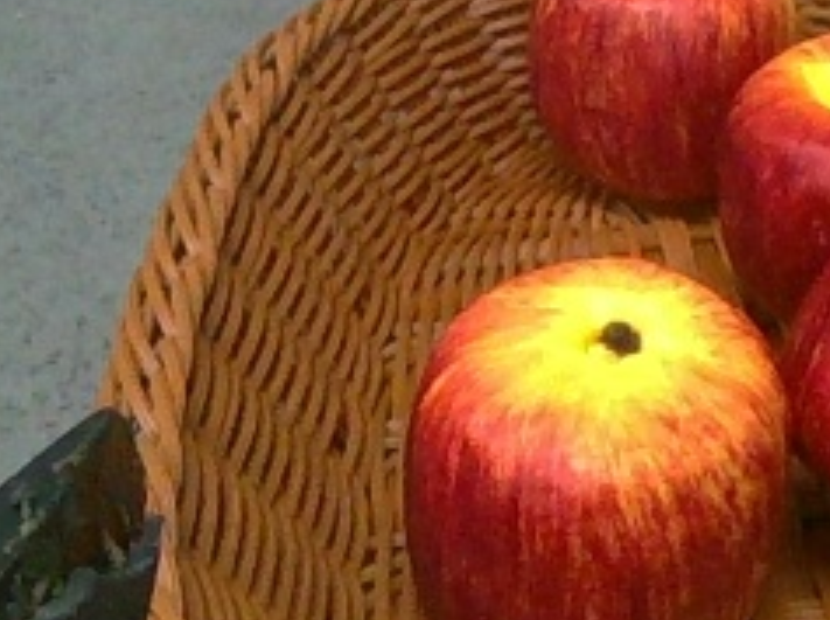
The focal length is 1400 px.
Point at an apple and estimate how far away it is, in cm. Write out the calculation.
Location: (597, 436)
Endpoints: (404, 483), (786, 483)
Span in the image = 786 - 404 = 382 px
Real span ~ 6.4 cm
Depth = focal length * real span / span in the image = 1400 * 6.4 / 382 = 23.5 cm
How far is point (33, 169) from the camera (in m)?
0.410
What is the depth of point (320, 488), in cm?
27.0
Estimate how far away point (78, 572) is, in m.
0.084
